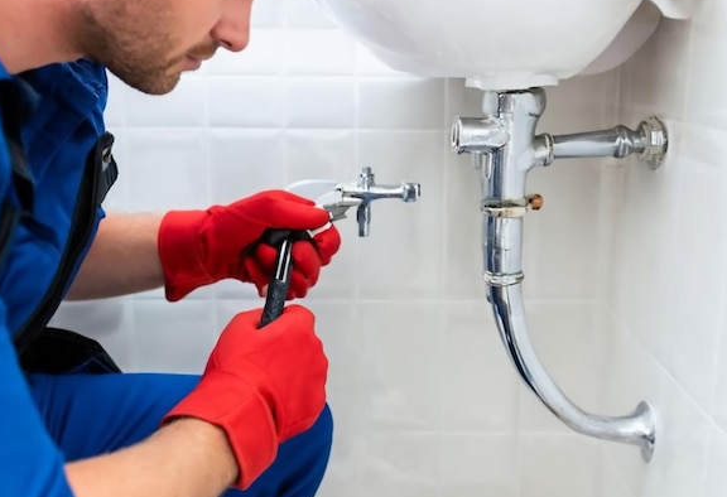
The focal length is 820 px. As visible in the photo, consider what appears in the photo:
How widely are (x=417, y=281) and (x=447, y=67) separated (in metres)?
0.37

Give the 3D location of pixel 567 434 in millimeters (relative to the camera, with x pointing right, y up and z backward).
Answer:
(286, -261, -1141)

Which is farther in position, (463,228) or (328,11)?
(463,228)

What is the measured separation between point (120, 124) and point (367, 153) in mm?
323

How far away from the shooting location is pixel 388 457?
1151 millimetres

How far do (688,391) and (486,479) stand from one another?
44 centimetres

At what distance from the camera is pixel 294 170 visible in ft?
3.52

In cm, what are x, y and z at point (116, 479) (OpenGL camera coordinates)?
(-17, -16, -57)

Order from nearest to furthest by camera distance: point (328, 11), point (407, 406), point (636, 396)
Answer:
point (328, 11)
point (636, 396)
point (407, 406)

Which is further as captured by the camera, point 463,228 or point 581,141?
point 463,228

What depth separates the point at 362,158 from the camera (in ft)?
3.50

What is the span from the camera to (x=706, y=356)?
0.74m

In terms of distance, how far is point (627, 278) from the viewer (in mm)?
995

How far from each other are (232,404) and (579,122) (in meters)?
0.61

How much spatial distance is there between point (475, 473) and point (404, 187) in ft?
1.48

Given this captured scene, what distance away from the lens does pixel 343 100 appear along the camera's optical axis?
3.46ft

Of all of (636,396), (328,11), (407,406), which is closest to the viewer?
(328,11)

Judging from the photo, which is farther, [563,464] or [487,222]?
[563,464]

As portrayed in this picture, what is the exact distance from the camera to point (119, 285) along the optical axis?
39.3 inches

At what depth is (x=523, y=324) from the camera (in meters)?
0.91

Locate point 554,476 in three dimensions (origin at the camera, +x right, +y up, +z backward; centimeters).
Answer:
(27, -32, -115)

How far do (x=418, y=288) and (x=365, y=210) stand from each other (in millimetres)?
187

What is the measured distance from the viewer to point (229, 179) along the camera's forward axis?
108 centimetres
